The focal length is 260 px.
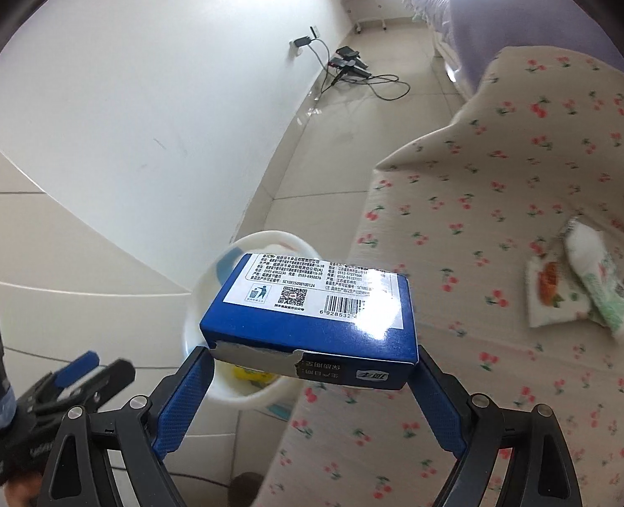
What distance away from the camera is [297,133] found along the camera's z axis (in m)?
0.933

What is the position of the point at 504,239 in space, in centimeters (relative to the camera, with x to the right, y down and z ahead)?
(15.6, -1.5, 16.5)

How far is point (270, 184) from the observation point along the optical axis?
0.793m

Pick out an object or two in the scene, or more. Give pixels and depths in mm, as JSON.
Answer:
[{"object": "cherry-print cloth", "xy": [474, 194], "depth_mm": 194}, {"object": "bin", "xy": [266, 238], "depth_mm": 283}, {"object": "blue carton", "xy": [320, 319], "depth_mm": 102}]

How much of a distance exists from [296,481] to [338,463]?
0.037 meters

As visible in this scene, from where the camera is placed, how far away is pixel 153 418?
56 millimetres

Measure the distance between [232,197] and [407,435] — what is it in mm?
651

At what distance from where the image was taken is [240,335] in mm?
93

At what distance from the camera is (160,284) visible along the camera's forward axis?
1.172 feet

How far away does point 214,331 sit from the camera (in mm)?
94

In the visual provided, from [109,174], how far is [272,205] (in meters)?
0.509

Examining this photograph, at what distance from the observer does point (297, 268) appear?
0.424ft

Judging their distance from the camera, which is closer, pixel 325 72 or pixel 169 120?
pixel 169 120

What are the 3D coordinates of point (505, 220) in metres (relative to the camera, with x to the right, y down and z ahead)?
(0.164, -0.033, 0.172)

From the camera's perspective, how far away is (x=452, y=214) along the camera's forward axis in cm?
19.4

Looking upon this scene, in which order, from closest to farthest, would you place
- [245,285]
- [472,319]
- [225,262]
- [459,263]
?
[245,285] → [472,319] → [459,263] → [225,262]

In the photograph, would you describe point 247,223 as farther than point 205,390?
Yes

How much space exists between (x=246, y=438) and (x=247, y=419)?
45 mm
